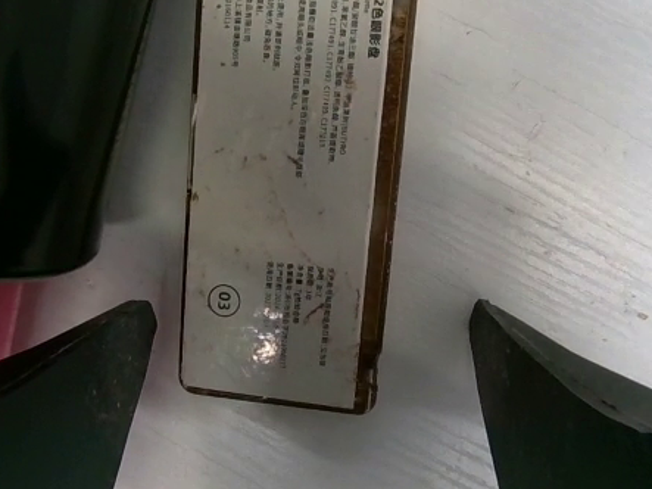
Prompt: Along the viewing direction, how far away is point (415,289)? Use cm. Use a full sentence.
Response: The depth at point (415,289) is 14.9 centimeters.

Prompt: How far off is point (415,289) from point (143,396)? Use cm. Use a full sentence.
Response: The distance from point (143,396) to point (415,289) is 8.2 centimeters.

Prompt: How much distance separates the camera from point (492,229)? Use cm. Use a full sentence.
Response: The camera sees point (492,229) at a depth of 14.5 centimeters.

